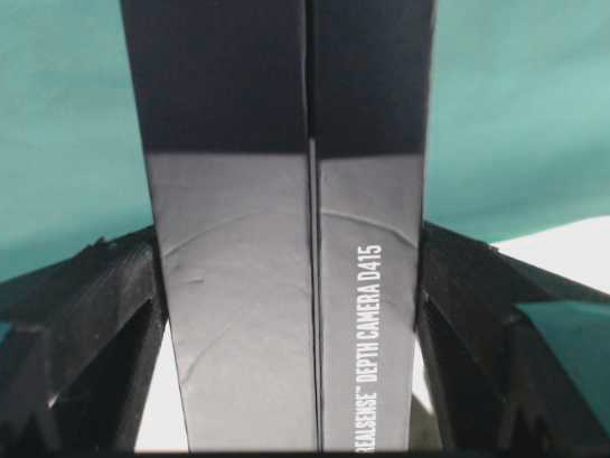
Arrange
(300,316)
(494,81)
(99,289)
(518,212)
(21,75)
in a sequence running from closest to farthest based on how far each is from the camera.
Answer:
(99,289) → (300,316) → (21,75) → (494,81) → (518,212)

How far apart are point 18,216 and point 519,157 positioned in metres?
0.33

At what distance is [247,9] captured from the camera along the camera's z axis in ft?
0.40

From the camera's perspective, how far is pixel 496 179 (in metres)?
0.49

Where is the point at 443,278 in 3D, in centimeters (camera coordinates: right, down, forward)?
(2.5, 0.9, 13.2)

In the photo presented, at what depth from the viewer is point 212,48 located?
0.406 feet

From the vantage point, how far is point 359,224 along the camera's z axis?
14.1 centimetres

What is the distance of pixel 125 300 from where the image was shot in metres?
0.13

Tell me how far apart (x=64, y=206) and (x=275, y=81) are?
14.07 inches

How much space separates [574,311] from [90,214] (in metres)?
0.40

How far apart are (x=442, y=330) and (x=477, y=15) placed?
0.32 meters

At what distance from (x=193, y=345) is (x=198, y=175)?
39 mm

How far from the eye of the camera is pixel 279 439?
0.540ft

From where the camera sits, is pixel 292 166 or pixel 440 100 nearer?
pixel 292 166

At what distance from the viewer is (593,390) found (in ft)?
0.30

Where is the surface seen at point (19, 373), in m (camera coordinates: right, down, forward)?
(-0.036, 0.018, 0.091)

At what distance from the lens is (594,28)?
0.44 metres

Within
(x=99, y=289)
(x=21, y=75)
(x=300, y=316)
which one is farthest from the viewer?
(x=21, y=75)

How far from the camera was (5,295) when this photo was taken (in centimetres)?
11.0

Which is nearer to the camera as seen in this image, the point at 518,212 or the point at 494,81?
the point at 494,81

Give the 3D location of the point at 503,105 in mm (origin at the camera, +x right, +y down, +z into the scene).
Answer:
(127, -79, 459)

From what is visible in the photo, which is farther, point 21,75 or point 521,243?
point 521,243

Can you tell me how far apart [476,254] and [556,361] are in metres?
0.04
